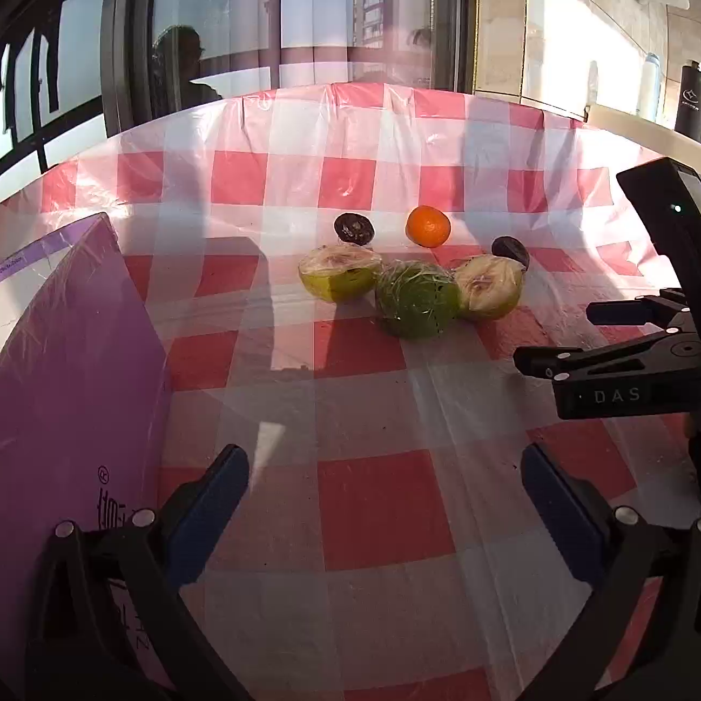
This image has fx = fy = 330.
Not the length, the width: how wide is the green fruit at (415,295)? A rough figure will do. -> 0.05 meters
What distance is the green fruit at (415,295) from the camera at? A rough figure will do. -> 0.20 meters
